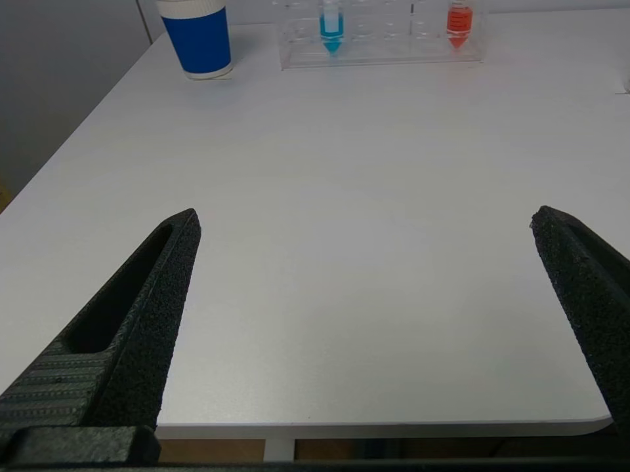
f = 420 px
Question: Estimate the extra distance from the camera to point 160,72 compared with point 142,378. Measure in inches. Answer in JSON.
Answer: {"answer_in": 17.4}

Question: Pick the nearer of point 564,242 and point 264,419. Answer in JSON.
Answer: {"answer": "point 564,242"}

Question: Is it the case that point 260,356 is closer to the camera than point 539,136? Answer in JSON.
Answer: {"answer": true}

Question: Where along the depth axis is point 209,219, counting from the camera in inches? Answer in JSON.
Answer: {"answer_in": 12.8}

